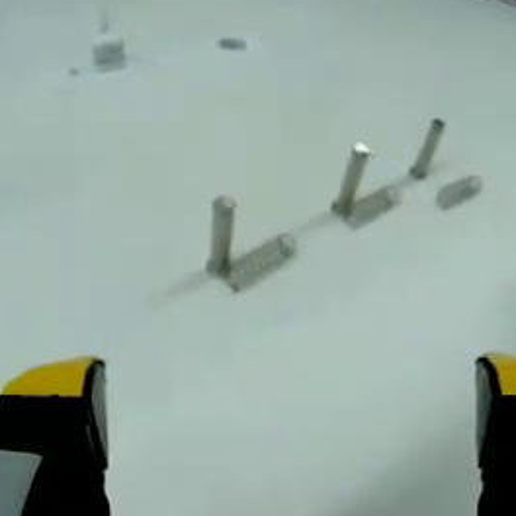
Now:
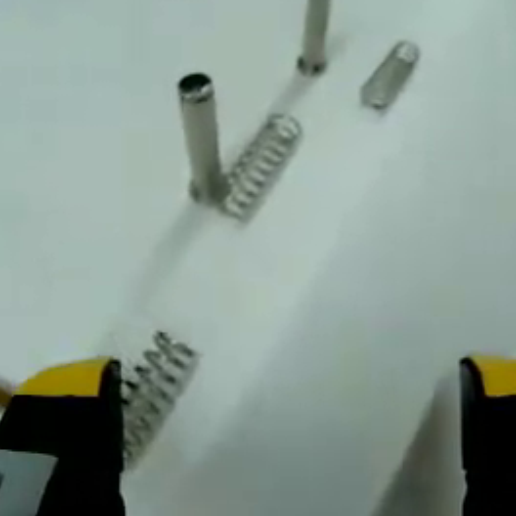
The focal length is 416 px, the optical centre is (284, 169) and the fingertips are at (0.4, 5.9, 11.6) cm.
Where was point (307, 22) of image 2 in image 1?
[422, 149]
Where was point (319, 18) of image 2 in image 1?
[429, 149]
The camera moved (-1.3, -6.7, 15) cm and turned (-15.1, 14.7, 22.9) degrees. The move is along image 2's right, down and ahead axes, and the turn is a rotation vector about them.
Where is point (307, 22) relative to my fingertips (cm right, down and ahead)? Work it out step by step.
Same point in image 1: (422, 149)
Lens distortion: too large to triangulate
Estimated depth ≈ 19.8 cm
Right of the camera ≈ 1.2 cm
Down from the camera ≈ -7.4 cm
Offset = (right, down, depth) − fingertips = (1.2, -7.4, 19.8) − (0.4, 5.9, 11.6) = (0.8, -13.3, 8.2) cm
Between the fingers? no
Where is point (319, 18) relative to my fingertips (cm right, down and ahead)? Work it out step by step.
Same point in image 1: (429, 149)
Lens distortion: too large to triangulate
Estimated depth ≈ 19.4 cm
Right of the camera ≈ 1.7 cm
Down from the camera ≈ -7.4 cm
Offset = (right, down, depth) − fingertips = (1.7, -7.4, 19.4) − (0.4, 5.9, 11.6) = (1.3, -13.3, 7.8) cm
Between the fingers? no
